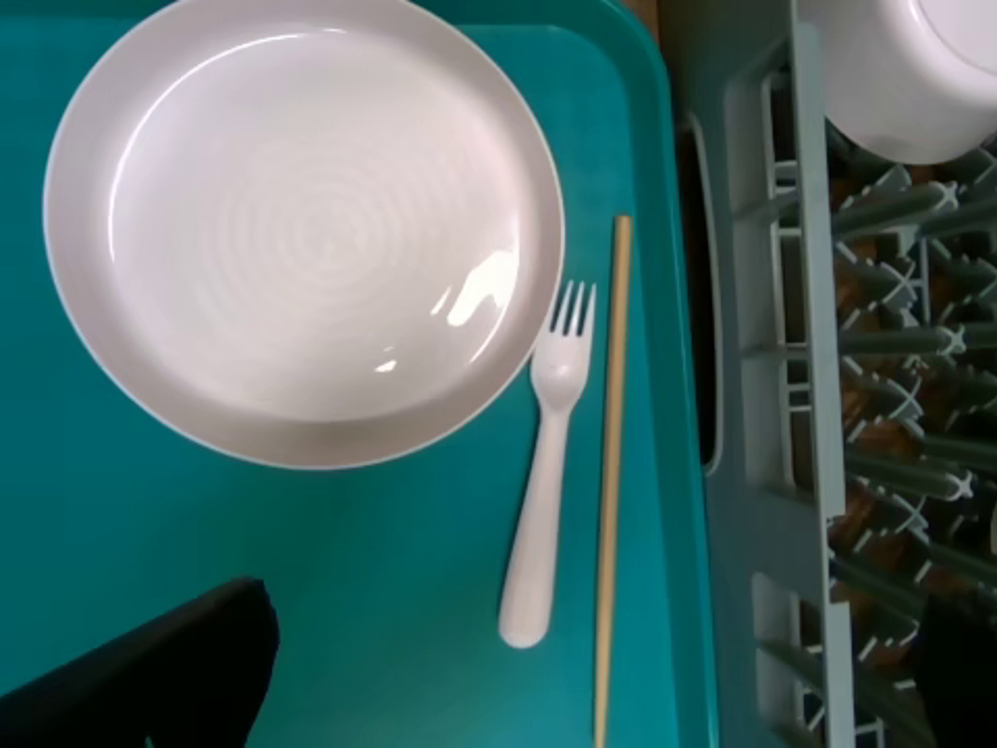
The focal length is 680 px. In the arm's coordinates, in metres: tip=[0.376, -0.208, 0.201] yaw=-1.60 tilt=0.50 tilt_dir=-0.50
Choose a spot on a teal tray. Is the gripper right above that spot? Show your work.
Teal tray: pixel (94, 518)
Going straight down, the gripper lands at: (480, 447)
Gap right in the image ≈ -0.148 m
Gap up in the image ≈ -0.025 m
Image right, in the arm's axes = (cos(yaw), sin(yaw)) = (cos(-1.60), sin(-1.60)) = (-0.029, -1.000)
Image up, in the arm's axes = (-sin(yaw), cos(yaw)) = (1.000, -0.029)
Move = gap right × image right + gap up × image up = -0.148 × (-0.029, -1.000) + (-0.025) × (1.000, -0.029) = (-0.021, 0.149) m
New position = tip + move = (0.376, -0.208) + (-0.021, 0.149) = (0.355, -0.059) m
Distance to move = √((-0.021)² + 0.149²) = 0.150 m
Lined up (within 0.02 m)? 0.150 ≥ 0.02, so no
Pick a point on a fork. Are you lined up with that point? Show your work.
Fork: pixel (561, 360)
Going straight down, the gripper lands at: (480, 447)
Gap right in the image ≈ 0.034 m
Gap up in the image ≈ 0.038 m
Image right, in the arm's axes = (cos(yaw), sin(yaw)) = (cos(-1.60), sin(-1.60)) = (-0.029, -1.000)
Image up, in the arm's axes = (-sin(yaw), cos(yaw)) = (1.000, -0.029)
Move = gap right × image right + gap up × image up = 0.034 × (-0.029, -1.000) + 0.038 × (1.000, -0.029) = (0.037, -0.035) m
New position = tip + move = (0.376, -0.208) + (0.037, -0.035) = (0.413, -0.243) m
Distance to move = √(0.037² + (-0.035)²) = 0.051 m
Lined up (within 0.02 m)? 0.051 ≥ 0.02, so no
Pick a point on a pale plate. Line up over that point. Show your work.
Pale plate: pixel (302, 206)
Going straight down, the gripper lands at: (480, 447)
Gap right in the image ≈ -0.073 m
Gap up in the image ≈ 0.099 m
Image right, in the arm's axes = (cos(yaw), sin(yaw)) = (cos(-1.60), sin(-1.60)) = (-0.029, -1.000)
Image up, in the arm's axes = (-sin(yaw), cos(yaw)) = (1.000, -0.029)
Move = gap right × image right + gap up × image up = -0.073 × (-0.029, -1.000) + 0.099 × (1.000, -0.029) = (0.101, 0.070) m
New position = tip + move = (0.376, -0.208) + (0.101, 0.070) = (0.477, -0.138) m
Distance to move = √(0.101² + 0.070²) = 0.123 m
Lined up before moving (within 0.02 m)? 0.123 ≥ 0.02, so no
